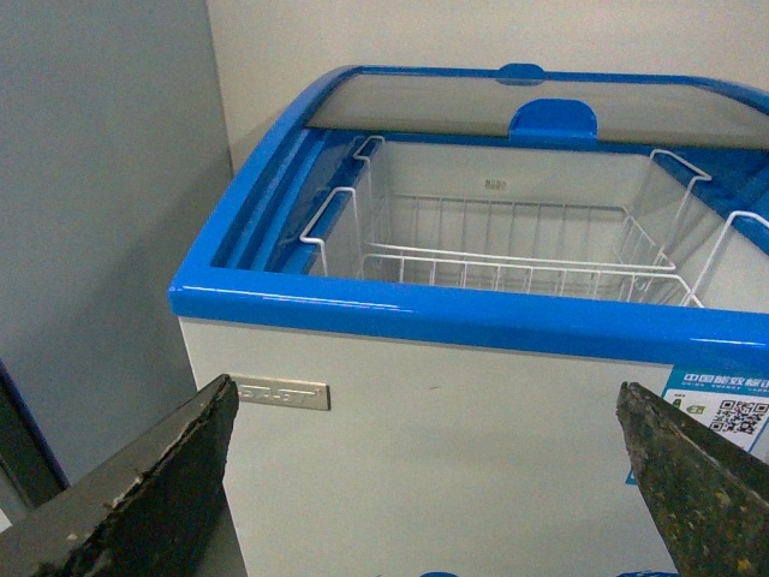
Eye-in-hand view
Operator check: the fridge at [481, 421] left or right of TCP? Easy: right.
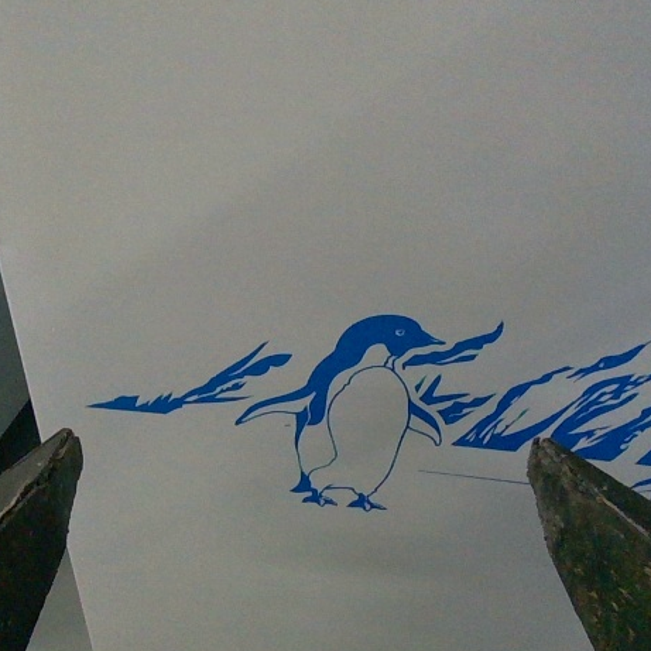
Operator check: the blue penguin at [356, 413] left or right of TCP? Easy: right.
